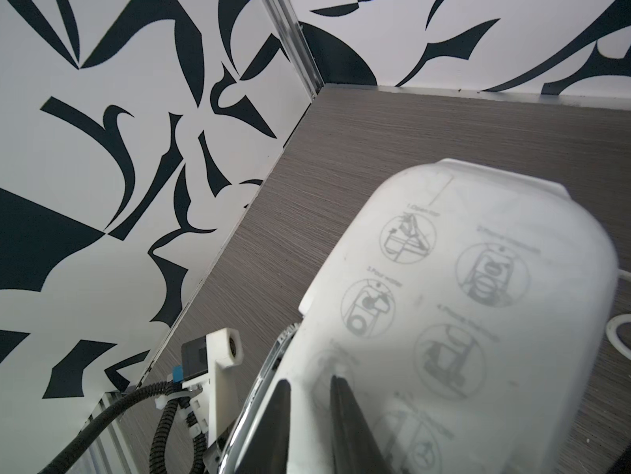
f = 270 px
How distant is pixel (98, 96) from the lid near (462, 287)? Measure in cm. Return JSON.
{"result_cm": 47.3}
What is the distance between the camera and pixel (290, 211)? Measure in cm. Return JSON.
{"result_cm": 48.2}
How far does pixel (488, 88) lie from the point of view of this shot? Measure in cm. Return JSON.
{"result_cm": 40.9}
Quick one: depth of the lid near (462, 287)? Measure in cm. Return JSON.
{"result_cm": 10.1}
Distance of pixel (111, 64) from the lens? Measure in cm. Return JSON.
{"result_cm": 35.6}
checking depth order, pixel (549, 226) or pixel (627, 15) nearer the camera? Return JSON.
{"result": "pixel (549, 226)"}
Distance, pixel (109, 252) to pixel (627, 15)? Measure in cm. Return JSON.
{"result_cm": 71.1}
